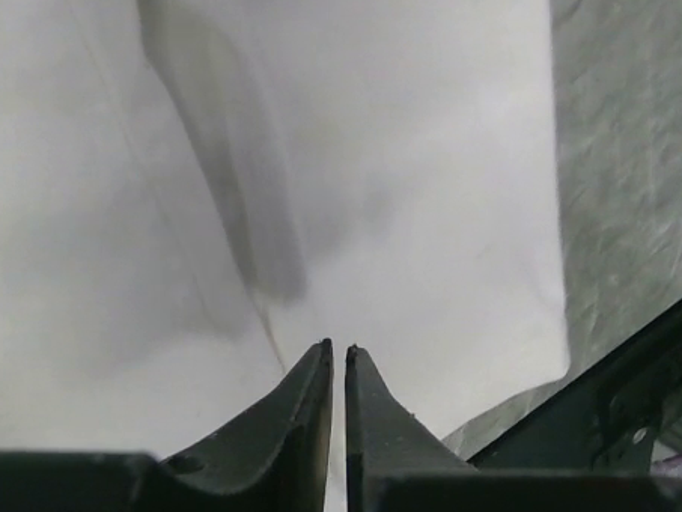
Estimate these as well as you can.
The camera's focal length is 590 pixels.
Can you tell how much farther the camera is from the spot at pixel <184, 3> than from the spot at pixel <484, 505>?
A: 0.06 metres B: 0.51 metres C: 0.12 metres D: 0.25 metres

C

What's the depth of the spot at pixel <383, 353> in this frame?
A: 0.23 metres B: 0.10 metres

A

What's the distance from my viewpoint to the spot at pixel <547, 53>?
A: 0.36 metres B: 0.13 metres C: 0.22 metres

C

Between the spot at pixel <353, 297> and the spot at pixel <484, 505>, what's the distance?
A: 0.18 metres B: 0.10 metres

A

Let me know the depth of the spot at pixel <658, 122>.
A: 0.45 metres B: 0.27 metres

B

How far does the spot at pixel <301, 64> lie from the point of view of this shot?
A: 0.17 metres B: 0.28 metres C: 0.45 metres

A

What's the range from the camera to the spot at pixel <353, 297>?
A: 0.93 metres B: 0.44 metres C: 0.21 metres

C

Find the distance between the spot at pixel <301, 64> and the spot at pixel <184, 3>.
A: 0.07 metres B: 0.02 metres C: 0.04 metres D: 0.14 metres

C

